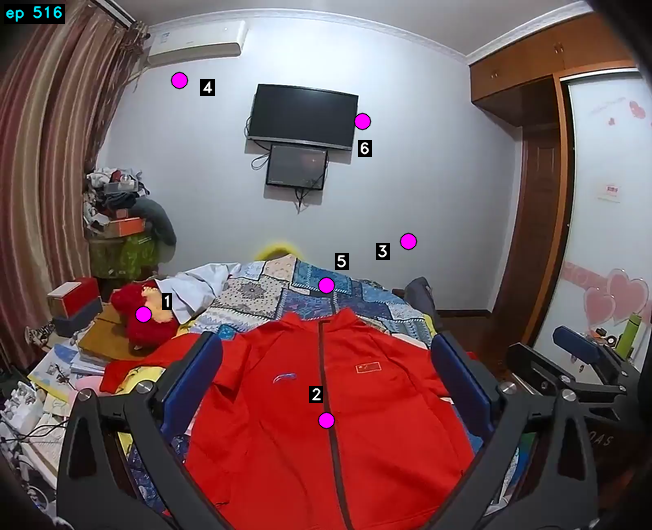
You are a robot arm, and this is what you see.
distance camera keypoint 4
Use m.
approx. 1.35 metres
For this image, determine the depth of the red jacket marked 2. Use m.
approx. 0.38 metres
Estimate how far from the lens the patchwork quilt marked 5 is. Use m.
approx. 1.08 metres
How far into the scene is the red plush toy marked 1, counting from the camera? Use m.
approx. 0.59 metres
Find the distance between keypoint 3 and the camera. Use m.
approx. 1.96 metres
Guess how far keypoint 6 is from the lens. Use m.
approx. 1.65 metres
